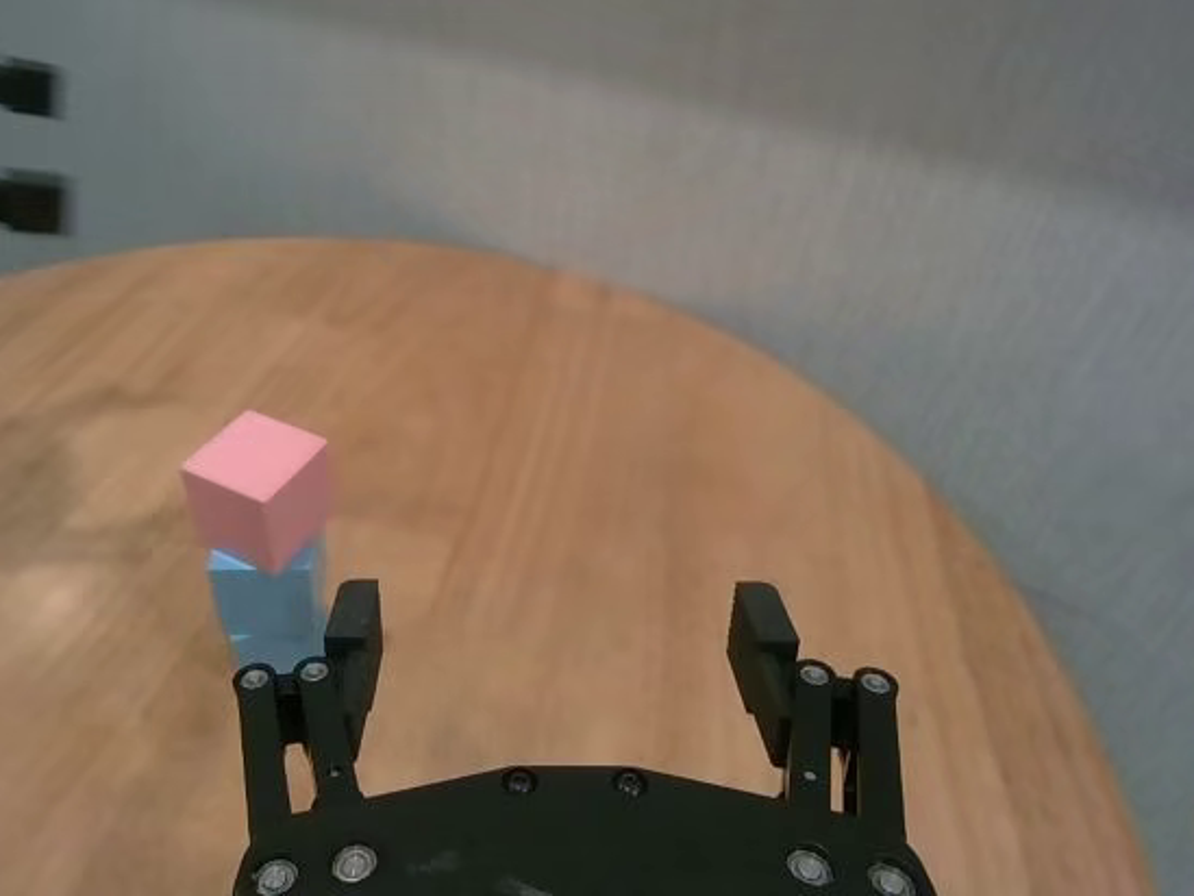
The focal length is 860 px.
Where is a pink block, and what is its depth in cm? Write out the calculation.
Pixel: (262, 494)
Edges: (187, 462), (327, 517)
Apparent span = √((327 - 187)² + (517 - 462)²) = 150 px
Real span ≈ 4.4 cm
Depth = focal length · real span / apparent span = 860 · 4.4 / 150 = 25.2 cm
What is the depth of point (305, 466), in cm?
24.4
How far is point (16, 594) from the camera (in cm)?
31.1
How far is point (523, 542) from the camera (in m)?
0.347
